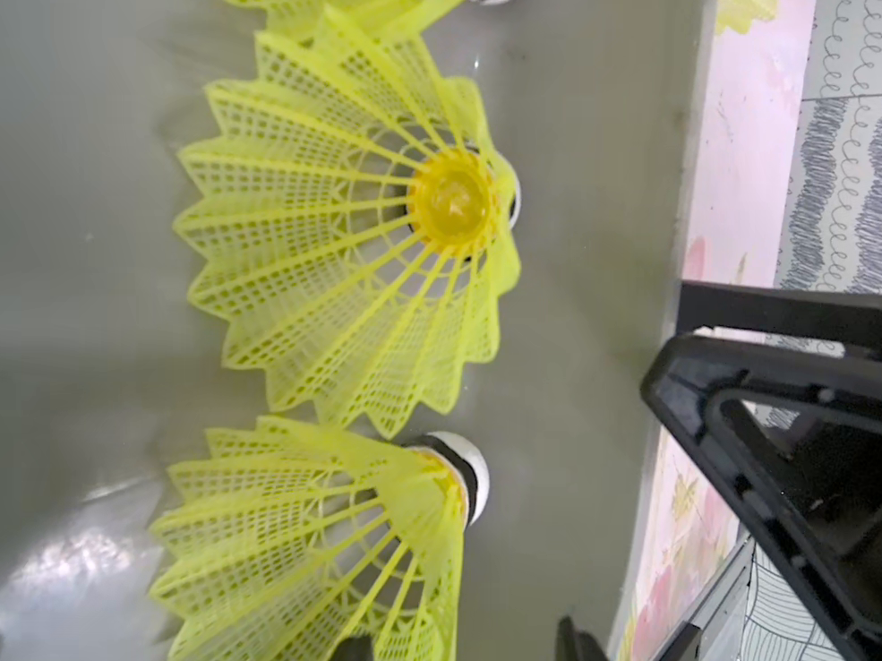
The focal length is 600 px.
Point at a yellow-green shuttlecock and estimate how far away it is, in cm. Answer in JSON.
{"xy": [346, 227], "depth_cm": 13.2}
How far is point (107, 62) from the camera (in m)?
0.10
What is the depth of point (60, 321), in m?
0.10
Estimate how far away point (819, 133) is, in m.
0.57
